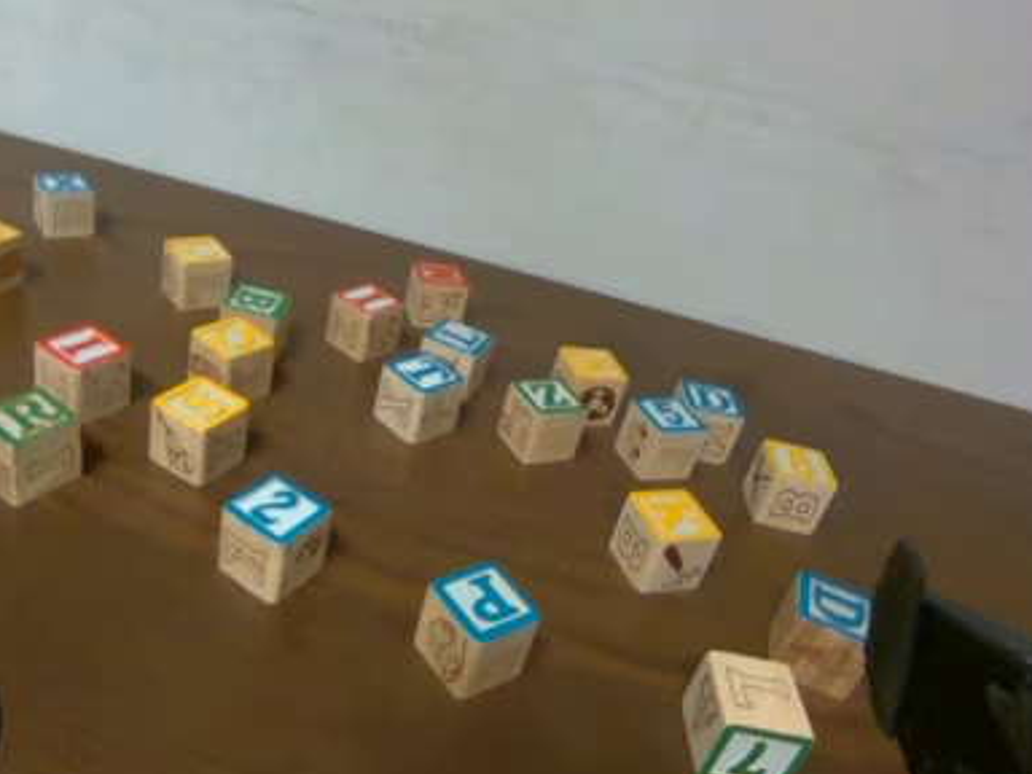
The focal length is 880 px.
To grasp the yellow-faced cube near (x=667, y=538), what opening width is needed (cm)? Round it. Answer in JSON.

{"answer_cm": 4}

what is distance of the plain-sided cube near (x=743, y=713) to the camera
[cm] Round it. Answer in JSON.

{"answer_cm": 28}

